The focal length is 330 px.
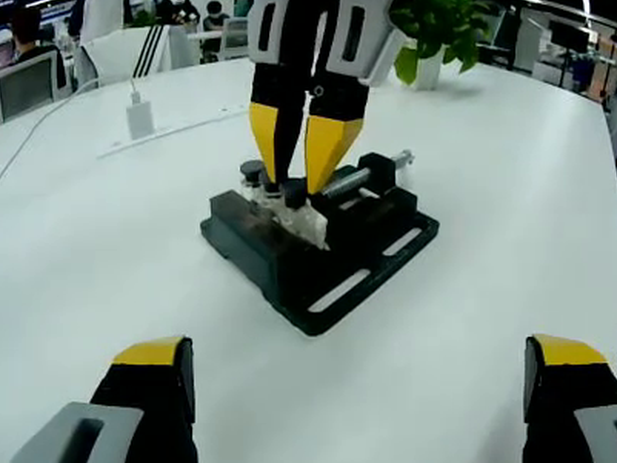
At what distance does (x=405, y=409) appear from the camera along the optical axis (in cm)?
14.4

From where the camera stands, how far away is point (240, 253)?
20.6 cm

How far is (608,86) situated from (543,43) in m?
1.312

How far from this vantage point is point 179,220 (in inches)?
10.69

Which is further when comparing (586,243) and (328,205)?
(586,243)

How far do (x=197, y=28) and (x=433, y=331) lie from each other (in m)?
4.309

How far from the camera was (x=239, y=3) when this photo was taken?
10.981ft

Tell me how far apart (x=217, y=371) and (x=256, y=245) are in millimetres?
75

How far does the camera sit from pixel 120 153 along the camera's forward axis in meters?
0.392

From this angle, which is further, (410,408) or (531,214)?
(531,214)

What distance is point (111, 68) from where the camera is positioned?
82.1cm

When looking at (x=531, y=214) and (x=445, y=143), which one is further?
(x=445, y=143)

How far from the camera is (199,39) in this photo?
2.561 meters

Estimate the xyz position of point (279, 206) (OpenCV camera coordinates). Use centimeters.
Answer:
(-1.8, -1.5, 20.2)

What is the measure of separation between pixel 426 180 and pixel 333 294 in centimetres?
19.6

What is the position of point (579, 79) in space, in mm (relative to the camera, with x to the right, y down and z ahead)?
(4172, -2337, 3358)

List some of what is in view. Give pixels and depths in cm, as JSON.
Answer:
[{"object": "potted plant", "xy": [440, 16], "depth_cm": 56.8}]

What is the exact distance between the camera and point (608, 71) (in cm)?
297.4
